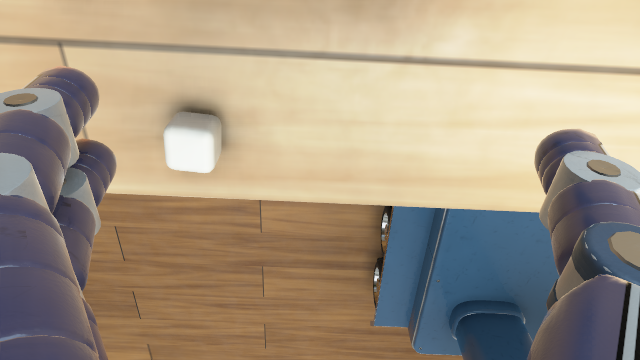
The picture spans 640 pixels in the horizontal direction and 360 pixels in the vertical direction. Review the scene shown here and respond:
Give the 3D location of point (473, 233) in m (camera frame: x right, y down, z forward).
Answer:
(0.339, 0.118, 0.918)

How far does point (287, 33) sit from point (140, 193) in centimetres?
15.7

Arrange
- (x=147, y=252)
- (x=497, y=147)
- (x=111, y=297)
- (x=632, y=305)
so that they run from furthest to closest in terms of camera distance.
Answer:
(x=111, y=297) → (x=147, y=252) → (x=497, y=147) → (x=632, y=305)

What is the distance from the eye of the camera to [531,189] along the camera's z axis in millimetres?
292

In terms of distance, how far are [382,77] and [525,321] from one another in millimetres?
1037

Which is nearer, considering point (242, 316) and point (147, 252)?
point (147, 252)

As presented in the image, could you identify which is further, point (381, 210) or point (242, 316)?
point (242, 316)

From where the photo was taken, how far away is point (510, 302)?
102.7 cm

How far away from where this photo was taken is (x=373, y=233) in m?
1.263

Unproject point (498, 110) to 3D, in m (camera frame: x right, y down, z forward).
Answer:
(0.112, -0.044, 0.261)

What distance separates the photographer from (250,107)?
0.858ft

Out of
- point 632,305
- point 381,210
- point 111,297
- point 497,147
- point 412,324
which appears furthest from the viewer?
point 111,297

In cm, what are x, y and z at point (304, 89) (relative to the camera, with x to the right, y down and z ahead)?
(-0.9, -5.5, 25.5)

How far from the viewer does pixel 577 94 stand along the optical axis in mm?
255

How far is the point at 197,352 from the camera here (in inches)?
62.30

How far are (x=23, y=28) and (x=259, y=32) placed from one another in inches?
5.31

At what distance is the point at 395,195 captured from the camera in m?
0.296

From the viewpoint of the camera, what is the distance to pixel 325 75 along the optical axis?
250 mm

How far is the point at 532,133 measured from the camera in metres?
0.269

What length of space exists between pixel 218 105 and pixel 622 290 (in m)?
0.233

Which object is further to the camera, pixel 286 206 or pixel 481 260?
pixel 286 206

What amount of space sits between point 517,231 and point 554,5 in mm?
780

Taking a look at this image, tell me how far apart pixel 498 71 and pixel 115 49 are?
226 mm
